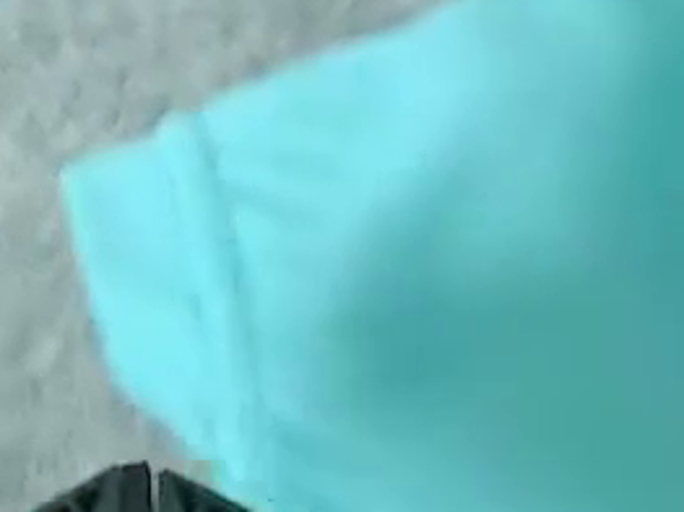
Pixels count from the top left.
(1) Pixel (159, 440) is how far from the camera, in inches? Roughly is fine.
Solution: 9 inches
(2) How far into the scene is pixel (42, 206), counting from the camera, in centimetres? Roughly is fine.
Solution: 24 centimetres
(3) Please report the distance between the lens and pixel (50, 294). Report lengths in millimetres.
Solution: 239 millimetres
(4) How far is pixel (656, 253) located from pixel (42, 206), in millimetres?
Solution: 124 millimetres
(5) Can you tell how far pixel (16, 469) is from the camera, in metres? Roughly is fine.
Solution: 0.23 metres
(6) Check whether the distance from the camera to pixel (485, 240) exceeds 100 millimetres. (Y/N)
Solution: Y
